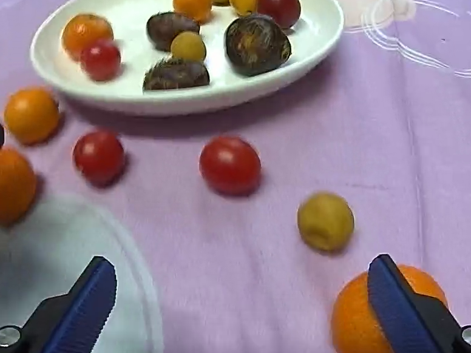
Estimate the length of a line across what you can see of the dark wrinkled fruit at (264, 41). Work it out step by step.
Actual size ≈ 4.5 cm
Endpoints: (225, 52), (286, 35)
Size in the image = sqrt((286 - 225)^2 + (52 - 35)^2) = 63 px
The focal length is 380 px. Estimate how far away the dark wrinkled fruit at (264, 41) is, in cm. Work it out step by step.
Distance from the camera = focal length * actual size / size in the image = 380 * 4.5 / 63 = 27.1 cm
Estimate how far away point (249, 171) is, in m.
0.18
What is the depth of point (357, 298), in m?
0.13
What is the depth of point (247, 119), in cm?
23.8
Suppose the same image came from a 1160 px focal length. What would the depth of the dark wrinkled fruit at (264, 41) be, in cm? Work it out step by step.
Distance from the camera = focal length * actual size / size in the image = 1160 * 4.5 / 63 = 82.9 cm
